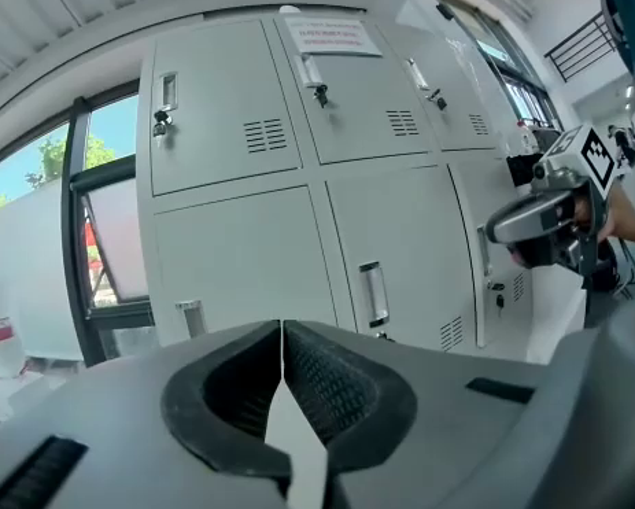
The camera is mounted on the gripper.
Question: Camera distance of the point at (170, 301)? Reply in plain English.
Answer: It's 28.7 centimetres away.

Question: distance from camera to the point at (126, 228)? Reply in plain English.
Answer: 96.4 centimetres, roughly.

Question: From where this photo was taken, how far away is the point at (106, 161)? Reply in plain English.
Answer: It's 85.0 centimetres away.

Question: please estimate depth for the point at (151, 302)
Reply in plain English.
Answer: Roughly 27.8 centimetres.

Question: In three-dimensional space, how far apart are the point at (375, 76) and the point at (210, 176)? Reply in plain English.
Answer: Best guess: 43.3 centimetres.

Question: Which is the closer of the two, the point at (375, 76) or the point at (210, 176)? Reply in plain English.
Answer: The point at (210, 176), I think.

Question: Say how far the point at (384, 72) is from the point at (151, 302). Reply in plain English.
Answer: About 69.2 centimetres apart.

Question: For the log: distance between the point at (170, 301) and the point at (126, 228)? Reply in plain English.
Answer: Best guess: 118.7 centimetres.

